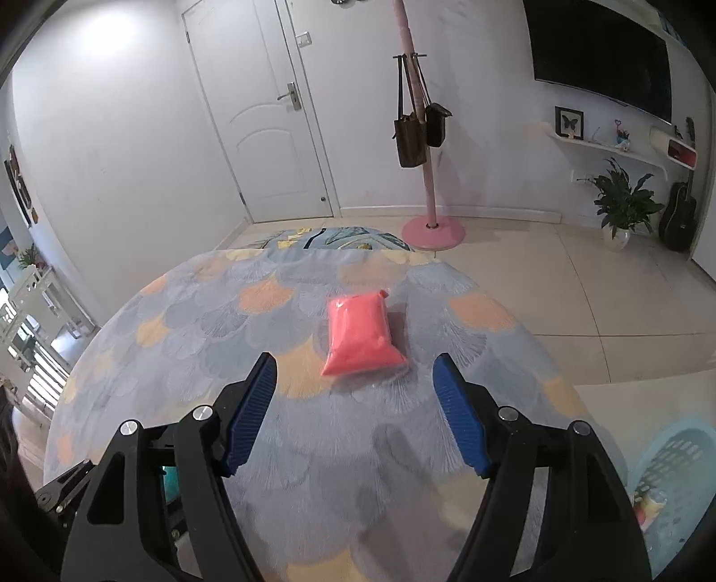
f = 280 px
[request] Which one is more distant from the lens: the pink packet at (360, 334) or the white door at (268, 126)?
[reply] the white door
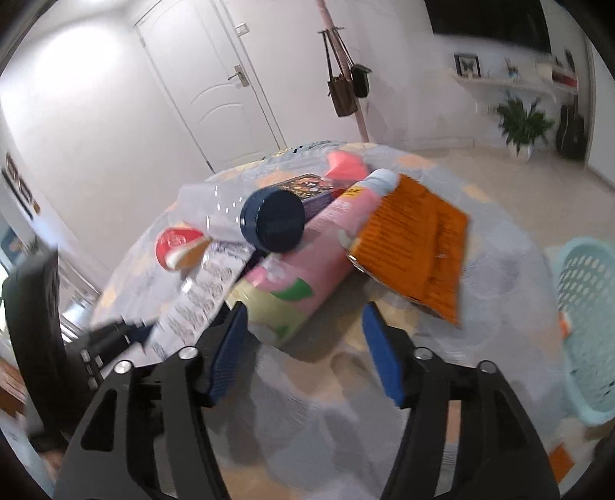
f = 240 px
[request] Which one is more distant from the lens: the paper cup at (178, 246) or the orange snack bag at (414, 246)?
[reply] the paper cup
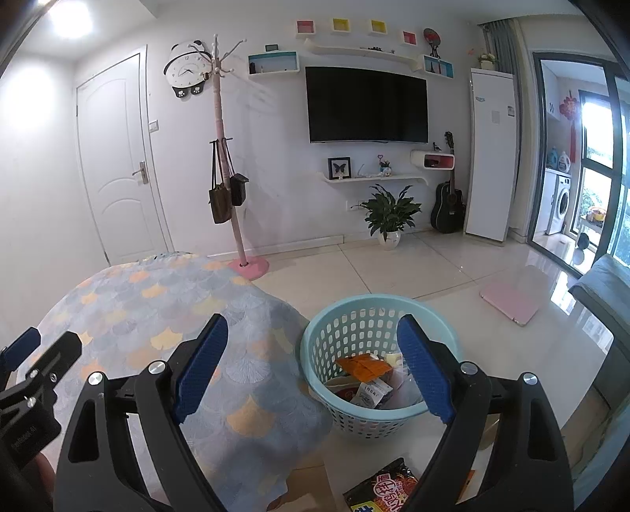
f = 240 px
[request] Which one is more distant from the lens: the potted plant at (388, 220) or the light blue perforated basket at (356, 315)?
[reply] the potted plant
